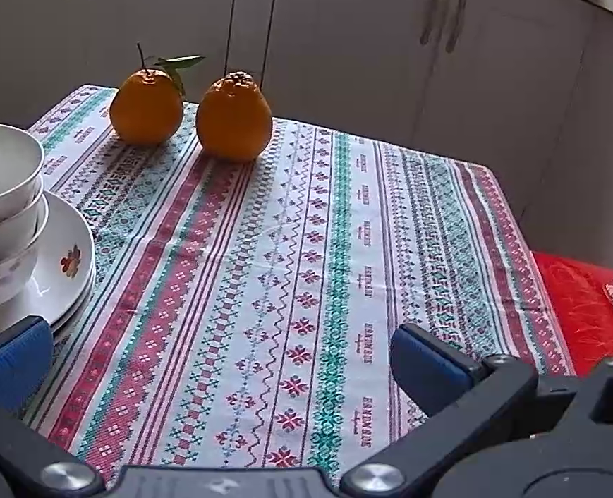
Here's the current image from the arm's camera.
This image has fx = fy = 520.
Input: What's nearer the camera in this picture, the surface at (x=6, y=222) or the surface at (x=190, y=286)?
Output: The surface at (x=6, y=222)
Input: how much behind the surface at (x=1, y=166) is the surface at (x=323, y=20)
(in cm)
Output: 78.2 centimetres
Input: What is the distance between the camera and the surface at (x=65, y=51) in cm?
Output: 110.2 centimetres
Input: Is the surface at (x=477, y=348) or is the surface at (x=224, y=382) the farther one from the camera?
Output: The surface at (x=477, y=348)
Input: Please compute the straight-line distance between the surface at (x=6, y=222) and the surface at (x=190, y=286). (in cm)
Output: 16.2 centimetres
